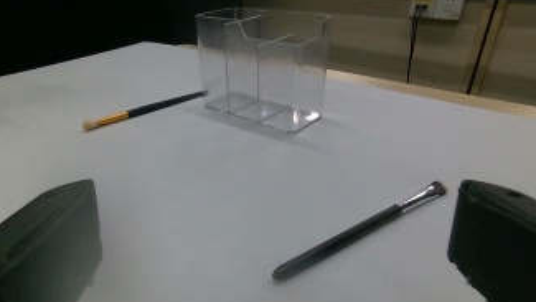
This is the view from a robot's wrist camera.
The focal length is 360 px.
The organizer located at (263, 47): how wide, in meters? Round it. approximately 0.13 m
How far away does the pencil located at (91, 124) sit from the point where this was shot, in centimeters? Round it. approximately 37 cm
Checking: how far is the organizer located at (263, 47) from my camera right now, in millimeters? approximately 322 mm
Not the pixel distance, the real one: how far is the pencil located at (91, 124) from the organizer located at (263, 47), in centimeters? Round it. approximately 19 cm
